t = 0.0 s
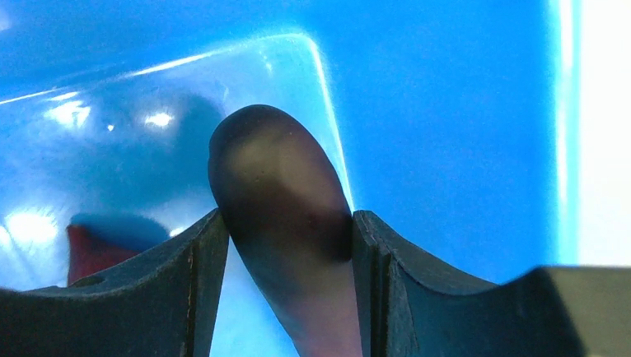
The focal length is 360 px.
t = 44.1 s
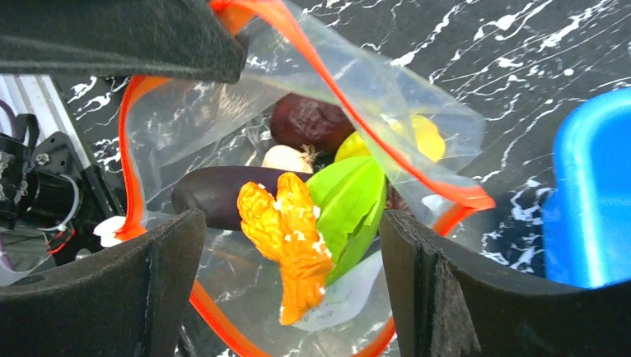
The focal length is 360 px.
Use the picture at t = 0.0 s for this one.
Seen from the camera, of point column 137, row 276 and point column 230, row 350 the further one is point column 230, row 350.
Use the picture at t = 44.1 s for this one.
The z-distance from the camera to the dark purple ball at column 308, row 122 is 31.1 centimeters.
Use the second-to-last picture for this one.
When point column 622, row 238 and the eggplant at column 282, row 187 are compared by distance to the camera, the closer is the eggplant at column 282, row 187.
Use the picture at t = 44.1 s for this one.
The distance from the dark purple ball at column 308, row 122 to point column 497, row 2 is 24.6 centimeters.
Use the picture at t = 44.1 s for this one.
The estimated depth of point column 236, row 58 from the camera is 11.1 centimeters.
